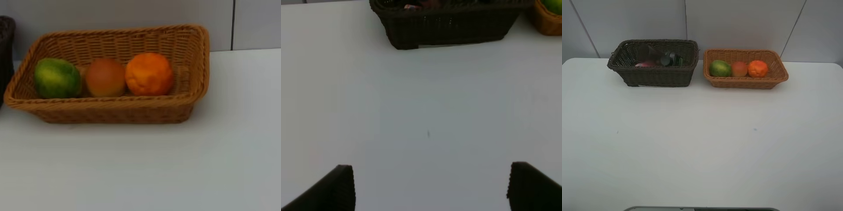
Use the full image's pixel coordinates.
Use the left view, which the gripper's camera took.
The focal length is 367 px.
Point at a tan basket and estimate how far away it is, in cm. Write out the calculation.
Pixel: (112, 110)
Edges: (15, 74), (209, 74)
Size in the image = 209 - 15 = 194 px
Physical size: about 29.6 cm
Depth = focal length * physical size / size in the image = 367 * 29.6 / 194 = 56.0 cm
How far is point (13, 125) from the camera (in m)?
0.585
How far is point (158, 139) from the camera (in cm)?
53.3
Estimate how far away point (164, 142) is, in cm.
52.8
